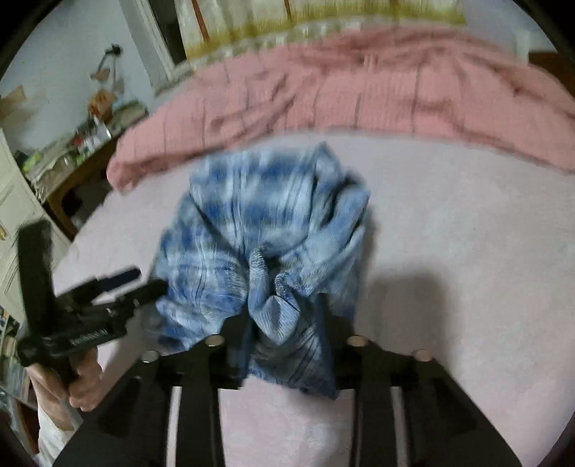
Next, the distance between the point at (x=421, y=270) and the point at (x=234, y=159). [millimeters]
It's about 209 millimeters.
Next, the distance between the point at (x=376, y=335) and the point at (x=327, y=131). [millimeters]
It's about 409 millimeters.
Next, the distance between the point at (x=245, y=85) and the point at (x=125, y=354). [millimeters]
It's about 622 millimeters.
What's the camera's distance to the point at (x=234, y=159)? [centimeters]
Its depth is about 20.2 centimeters.
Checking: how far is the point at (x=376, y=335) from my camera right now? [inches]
Estimated at 6.1 inches.
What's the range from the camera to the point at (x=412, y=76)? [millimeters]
That's 283 millimeters.
